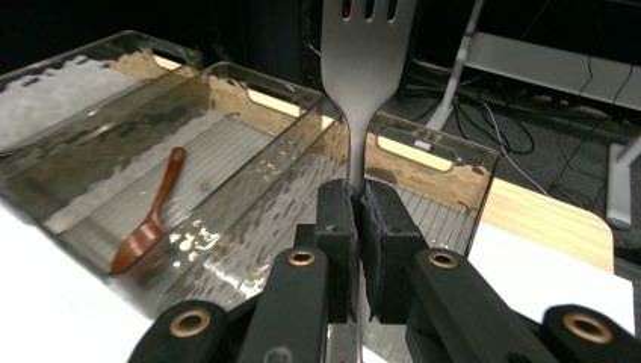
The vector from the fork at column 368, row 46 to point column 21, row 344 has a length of 33.2 centimetres.
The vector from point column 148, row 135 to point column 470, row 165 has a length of 34.5 centimetres.
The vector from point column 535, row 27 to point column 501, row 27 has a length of 13.6 centimetres.
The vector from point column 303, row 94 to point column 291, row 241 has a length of 16.5 centimetres.
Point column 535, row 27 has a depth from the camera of 142.0 centimetres.
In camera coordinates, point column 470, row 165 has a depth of 31.9 centimetres.
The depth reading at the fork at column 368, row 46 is 8.1 centimetres.
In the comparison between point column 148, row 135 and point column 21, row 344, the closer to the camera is point column 21, row 344.
